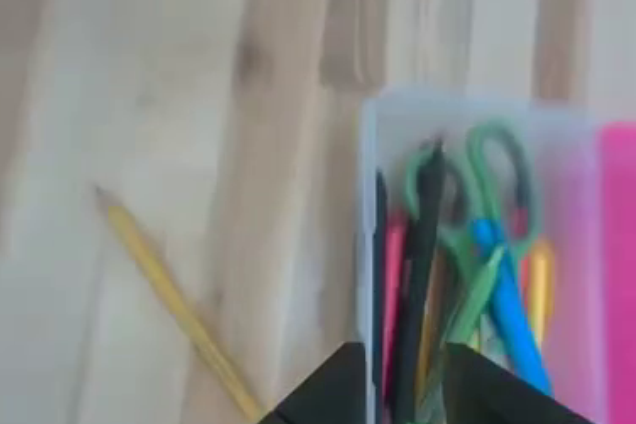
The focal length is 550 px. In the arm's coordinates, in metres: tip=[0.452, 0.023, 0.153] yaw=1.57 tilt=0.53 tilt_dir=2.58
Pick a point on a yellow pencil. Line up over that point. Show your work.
Yellow pencil: pixel (120, 218)
Where the gripper would land: (272, 336)
Offset right in the picture: about -0.070 m
Offset up in the picture: about 0.054 m
Picture right, in the arm's axes = (cos(yaw), sin(yaw)) = (cos(1.57), sin(1.57)) = (0.001, 1.000)
Picture up, in the arm's axes = (-sin(yaw), cos(yaw)) = (-1.000, 0.001)
Move = offset right * picture right + offset up * picture up = -0.070 * (0.001, 1.000) + 0.054 * (-1.000, 0.001) = (-0.054, -0.070) m
Target = tip + move = (0.452, 0.023) + (-0.054, -0.070) = (0.398, -0.047) m
Distance to move = sqrt((-0.054)^2 + (-0.070)^2) = 0.088 m
Lined up before the move (within 0.02 m)? 0.088 >= 0.02, so no
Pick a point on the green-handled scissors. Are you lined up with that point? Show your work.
Green-handled scissors: pixel (477, 205)
Where the gripper would land: (272, 336)
Offset right in the picture: about 0.101 m
Offset up in the picture: about 0.066 m
Picture right, in the arm's axes = (cos(yaw), sin(yaw)) = (cos(1.57), sin(1.57)) = (0.001, 1.000)
Picture up, in the arm's axes = (-sin(yaw), cos(yaw)) = (-1.000, 0.001)
Move = offset right * picture right + offset up * picture up = 0.101 * (0.001, 1.000) + 0.066 * (-1.000, 0.001) = (-0.066, 0.101) m
Target = tip + move = (0.452, 0.023) + (-0.066, 0.101) = (0.386, 0.124) m
Distance to move = sqrt((-0.066)^2 + 0.101^2) = 0.121 m
Lined up (within 0.02 m)? 0.121 >= 0.02, so no
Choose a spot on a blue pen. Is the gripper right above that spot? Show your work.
Blue pen: pixel (508, 309)
Where the gripper would land: (272, 336)
Offset right in the picture: about 0.114 m
Offset up in the picture: about 0.013 m
Picture right, in the arm's axes = (cos(yaw), sin(yaw)) = (cos(1.57), sin(1.57)) = (0.001, 1.000)
Picture up, in the arm's axes = (-sin(yaw), cos(yaw)) = (-1.000, 0.001)
Move = offset right * picture right + offset up * picture up = 0.114 * (0.001, 1.000) + 0.013 * (-1.000, 0.001) = (-0.013, 0.114) m
Target = tip + move = (0.452, 0.023) + (-0.013, 0.114) = (0.439, 0.137) m
Distance to move = sqrt((-0.013)^2 + 0.114^2) = 0.115 m
Lined up (within 0.02 m)? 0.115 >= 0.02, so no
